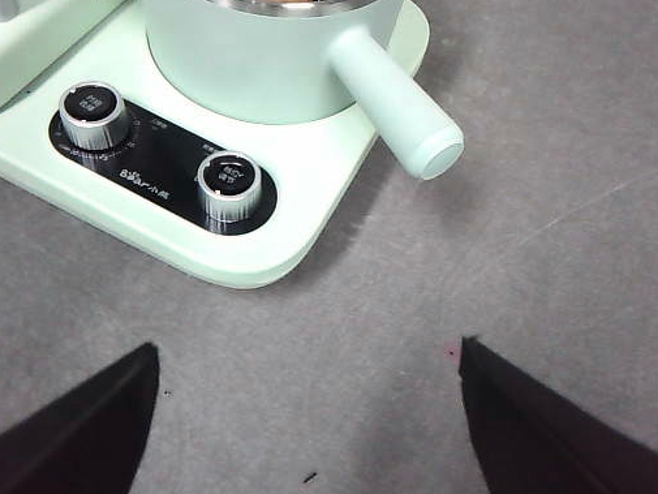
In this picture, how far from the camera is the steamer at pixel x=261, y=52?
It's roughly 29.6 cm from the lens.

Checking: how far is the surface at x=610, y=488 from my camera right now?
About 7.4 cm.

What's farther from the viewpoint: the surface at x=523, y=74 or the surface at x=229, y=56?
The surface at x=523, y=74 is further.

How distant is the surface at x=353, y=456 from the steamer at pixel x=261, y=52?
That's roughly 21.4 cm.

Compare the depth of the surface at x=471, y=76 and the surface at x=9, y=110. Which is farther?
I'd go with the surface at x=471, y=76.

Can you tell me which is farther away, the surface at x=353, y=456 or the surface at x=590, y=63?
The surface at x=590, y=63, it's more distant.

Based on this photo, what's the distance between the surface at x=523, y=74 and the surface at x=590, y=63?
Approximately 6.6 cm.

